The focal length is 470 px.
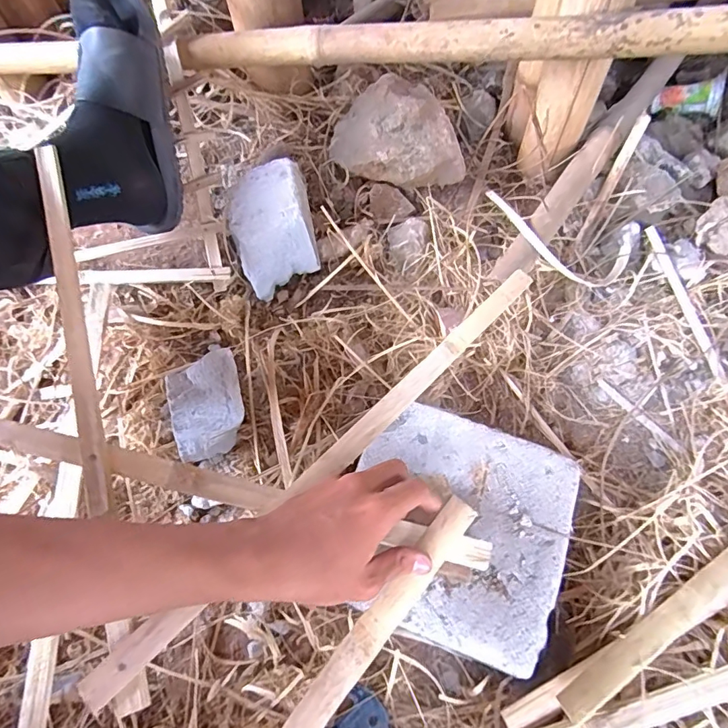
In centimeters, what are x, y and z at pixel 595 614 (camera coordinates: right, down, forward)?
(21.5, 23.3, 43.6)

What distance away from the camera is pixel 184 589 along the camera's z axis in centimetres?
28.9

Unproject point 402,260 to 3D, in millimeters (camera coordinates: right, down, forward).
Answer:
(52, -143, 644)

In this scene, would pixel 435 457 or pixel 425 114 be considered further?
pixel 425 114

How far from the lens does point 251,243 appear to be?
589 millimetres

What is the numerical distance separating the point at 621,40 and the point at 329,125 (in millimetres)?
395

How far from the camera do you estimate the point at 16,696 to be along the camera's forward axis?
0.425 meters

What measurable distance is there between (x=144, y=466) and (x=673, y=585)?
476 mm

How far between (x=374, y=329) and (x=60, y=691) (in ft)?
1.569

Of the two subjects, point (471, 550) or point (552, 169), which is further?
point (552, 169)

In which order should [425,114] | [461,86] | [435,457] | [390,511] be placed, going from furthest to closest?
[461,86]
[425,114]
[435,457]
[390,511]

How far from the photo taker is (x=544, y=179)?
0.701m

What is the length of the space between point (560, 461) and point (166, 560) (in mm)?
349

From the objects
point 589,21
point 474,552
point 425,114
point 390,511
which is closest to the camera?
point 390,511

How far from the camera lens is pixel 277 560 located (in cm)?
30.2

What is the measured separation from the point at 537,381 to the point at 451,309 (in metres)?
0.141

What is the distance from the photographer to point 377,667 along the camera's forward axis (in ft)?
1.401

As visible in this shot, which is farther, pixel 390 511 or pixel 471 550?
pixel 471 550

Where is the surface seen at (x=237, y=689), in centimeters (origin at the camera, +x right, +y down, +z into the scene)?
(-11.8, 30.4, 43.7)

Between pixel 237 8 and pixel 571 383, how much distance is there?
0.687m

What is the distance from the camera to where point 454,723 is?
1.352ft

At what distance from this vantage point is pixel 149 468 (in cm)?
38.7

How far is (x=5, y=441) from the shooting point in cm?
39.3
